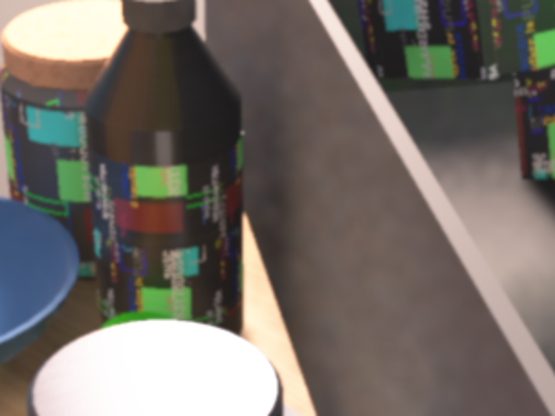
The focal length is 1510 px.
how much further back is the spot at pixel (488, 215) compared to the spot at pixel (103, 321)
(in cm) 10.2
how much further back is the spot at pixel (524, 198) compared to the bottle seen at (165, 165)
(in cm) 17.2
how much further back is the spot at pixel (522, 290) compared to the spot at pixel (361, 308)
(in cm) 18.7
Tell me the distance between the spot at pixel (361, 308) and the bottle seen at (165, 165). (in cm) 12.8
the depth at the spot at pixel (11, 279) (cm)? 67.7
